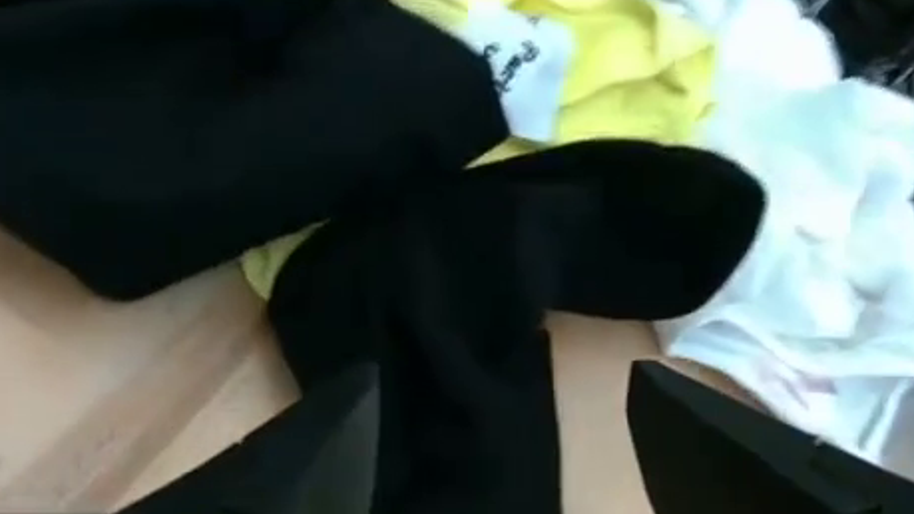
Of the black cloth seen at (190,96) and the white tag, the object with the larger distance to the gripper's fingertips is the white tag.
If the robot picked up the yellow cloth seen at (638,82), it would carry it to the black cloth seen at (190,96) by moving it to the left in the frame.
